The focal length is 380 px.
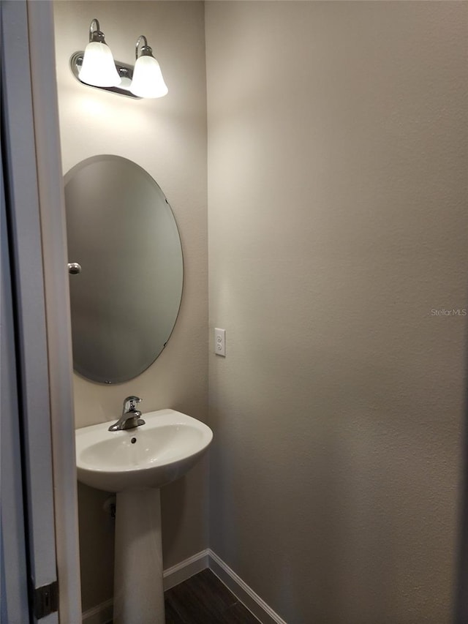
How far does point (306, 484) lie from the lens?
1.35m

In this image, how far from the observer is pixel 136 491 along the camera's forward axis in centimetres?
137

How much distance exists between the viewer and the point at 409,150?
1.00 meters

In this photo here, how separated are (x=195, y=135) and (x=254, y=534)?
5.66ft

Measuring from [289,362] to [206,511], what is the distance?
999 millimetres

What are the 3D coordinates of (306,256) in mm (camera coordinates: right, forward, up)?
(248, 1301, 189)

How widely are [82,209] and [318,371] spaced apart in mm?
1043

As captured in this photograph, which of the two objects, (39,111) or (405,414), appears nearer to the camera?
(39,111)

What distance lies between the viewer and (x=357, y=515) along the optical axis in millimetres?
1182

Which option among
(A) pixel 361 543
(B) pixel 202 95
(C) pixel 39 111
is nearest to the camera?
(C) pixel 39 111

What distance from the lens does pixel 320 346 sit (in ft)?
4.17

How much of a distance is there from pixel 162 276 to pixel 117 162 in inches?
18.8

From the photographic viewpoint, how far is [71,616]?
0.63 meters

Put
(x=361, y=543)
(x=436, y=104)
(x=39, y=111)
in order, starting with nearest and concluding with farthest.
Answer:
(x=39, y=111) → (x=436, y=104) → (x=361, y=543)

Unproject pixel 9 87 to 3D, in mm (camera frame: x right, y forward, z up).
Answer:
(-313, 534, 314)

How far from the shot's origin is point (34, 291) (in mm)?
568

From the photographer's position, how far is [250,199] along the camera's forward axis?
59.4 inches

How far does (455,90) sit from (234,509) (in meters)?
1.70

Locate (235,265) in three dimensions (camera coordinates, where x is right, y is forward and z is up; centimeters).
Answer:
(0, 161, 20)

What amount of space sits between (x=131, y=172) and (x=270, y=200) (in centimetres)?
57

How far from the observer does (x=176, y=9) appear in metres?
1.58

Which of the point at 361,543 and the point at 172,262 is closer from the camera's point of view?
the point at 361,543

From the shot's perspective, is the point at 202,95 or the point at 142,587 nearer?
the point at 142,587
